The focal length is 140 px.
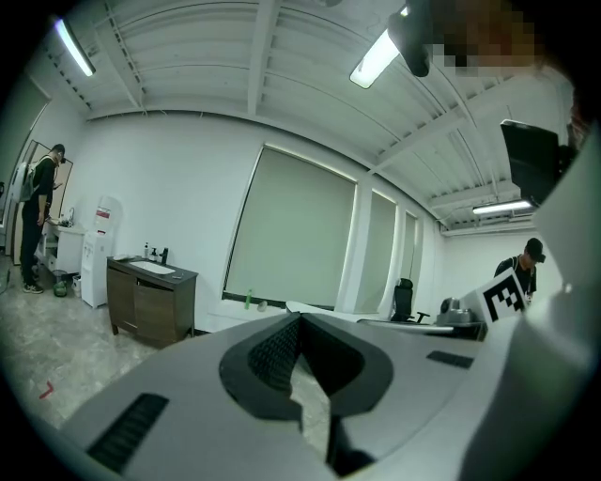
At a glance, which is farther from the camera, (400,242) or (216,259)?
(400,242)

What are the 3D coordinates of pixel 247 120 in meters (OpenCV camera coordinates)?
(-0.742, -1.743, 1.589)

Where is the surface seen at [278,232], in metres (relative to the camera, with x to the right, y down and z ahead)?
(-0.277, -0.139, 1.828)

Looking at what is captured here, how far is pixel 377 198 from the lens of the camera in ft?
7.809

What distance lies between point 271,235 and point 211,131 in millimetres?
1664

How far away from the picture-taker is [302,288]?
6.233ft

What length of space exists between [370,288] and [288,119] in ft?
9.539

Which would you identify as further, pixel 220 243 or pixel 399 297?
pixel 399 297

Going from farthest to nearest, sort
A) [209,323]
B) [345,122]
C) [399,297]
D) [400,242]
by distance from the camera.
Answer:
[400,242]
[399,297]
[345,122]
[209,323]

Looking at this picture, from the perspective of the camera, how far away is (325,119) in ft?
5.088

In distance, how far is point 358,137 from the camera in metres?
1.720

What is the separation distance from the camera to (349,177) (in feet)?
7.126

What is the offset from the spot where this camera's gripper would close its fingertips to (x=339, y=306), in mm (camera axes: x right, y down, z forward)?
(585, 899, 1879)

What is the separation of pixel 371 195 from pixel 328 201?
813mm

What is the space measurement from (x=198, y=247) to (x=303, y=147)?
75.46 inches

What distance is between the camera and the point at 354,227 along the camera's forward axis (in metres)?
2.131

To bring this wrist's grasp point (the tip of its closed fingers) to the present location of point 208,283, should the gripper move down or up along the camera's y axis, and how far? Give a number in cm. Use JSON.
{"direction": "down", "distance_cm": 38.5}

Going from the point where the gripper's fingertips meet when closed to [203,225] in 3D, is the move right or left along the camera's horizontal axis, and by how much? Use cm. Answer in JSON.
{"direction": "left", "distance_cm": 106.2}

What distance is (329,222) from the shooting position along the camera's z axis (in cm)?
206.5

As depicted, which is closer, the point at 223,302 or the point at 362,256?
the point at 223,302

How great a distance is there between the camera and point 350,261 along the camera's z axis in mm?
2038

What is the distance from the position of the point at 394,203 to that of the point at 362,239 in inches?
52.25

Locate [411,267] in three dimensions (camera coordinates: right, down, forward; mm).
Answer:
(2541, 547, 2731)

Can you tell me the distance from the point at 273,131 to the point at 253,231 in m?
1.450

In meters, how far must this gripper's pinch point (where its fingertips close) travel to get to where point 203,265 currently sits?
1.650

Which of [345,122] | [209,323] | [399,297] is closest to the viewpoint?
[209,323]

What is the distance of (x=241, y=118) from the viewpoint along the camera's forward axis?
61.61 inches
